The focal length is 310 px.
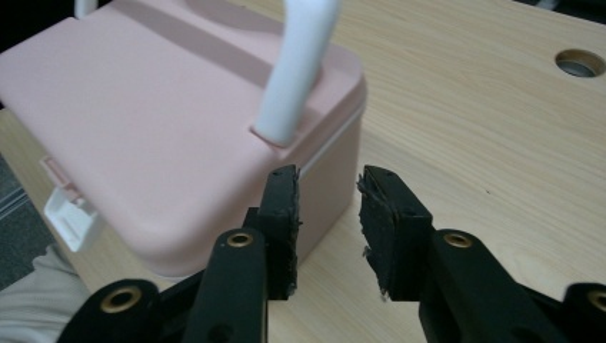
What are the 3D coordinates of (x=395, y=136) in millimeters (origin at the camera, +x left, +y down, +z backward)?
(-96, -36, -324)

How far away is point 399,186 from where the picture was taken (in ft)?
0.288

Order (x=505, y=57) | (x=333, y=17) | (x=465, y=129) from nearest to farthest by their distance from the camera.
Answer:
1. (x=333, y=17)
2. (x=465, y=129)
3. (x=505, y=57)

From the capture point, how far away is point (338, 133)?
177 mm

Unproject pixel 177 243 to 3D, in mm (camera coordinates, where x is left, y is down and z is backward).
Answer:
(52, 30, -129)

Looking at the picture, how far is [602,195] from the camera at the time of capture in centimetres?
26.7

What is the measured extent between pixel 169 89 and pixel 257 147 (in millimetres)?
68

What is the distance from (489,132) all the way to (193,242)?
306 mm

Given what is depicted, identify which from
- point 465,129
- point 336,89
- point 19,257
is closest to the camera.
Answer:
point 336,89

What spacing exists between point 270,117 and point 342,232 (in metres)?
0.162

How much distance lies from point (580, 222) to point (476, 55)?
0.220 m

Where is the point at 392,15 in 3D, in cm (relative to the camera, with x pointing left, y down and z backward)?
(-12.7, -22.1, -43.8)

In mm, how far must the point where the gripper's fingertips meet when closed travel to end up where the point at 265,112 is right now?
52

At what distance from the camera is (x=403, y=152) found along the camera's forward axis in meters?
0.312

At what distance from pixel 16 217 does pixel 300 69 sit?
141.0 centimetres

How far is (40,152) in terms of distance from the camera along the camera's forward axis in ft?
1.215

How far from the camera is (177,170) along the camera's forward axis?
0.463 feet

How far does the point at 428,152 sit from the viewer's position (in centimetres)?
30.9

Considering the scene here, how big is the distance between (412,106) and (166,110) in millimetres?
267

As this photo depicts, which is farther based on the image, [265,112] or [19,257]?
[19,257]

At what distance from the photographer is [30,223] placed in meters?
1.073

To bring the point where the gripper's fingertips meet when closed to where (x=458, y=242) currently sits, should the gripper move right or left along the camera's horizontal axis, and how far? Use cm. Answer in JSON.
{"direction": "right", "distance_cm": 2.7}

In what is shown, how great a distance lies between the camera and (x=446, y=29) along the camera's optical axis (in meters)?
0.408

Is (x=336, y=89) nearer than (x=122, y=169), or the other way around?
(x=122, y=169)

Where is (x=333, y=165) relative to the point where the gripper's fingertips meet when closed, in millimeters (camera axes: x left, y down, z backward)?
(-11, -10, -84)

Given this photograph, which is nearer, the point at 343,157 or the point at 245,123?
the point at 245,123

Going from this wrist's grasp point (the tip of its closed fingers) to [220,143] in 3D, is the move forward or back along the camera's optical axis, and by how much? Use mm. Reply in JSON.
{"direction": "forward", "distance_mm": 35}
